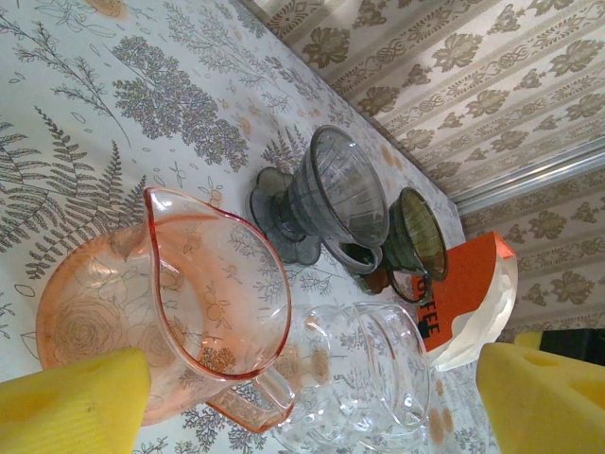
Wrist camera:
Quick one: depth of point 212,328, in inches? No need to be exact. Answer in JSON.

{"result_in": 10}

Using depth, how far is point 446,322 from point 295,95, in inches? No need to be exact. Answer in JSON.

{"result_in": 13}

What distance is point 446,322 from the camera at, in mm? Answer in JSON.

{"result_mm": 458}

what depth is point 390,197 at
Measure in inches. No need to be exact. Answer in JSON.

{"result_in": 23}

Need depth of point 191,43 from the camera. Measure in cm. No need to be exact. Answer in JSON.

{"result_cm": 33}

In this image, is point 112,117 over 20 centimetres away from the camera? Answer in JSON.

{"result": true}

